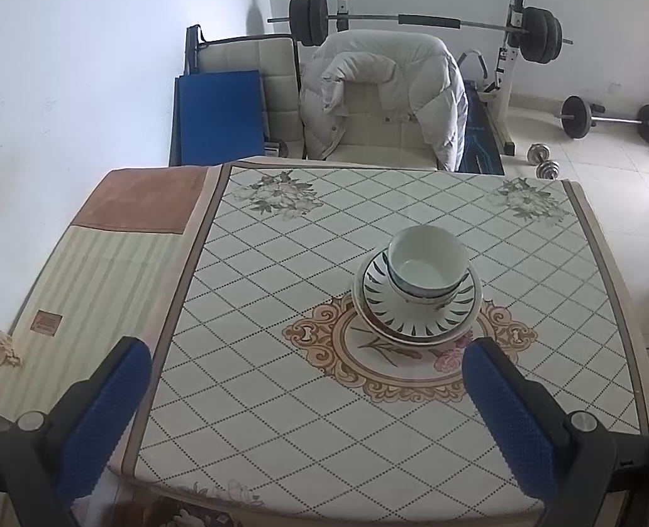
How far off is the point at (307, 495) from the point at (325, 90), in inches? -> 43.4
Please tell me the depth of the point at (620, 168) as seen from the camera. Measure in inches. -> 72.4
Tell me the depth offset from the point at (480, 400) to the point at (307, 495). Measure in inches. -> 12.7
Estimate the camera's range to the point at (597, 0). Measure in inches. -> 59.8
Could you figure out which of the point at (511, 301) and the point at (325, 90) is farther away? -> point at (325, 90)
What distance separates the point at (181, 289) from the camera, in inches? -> 25.1
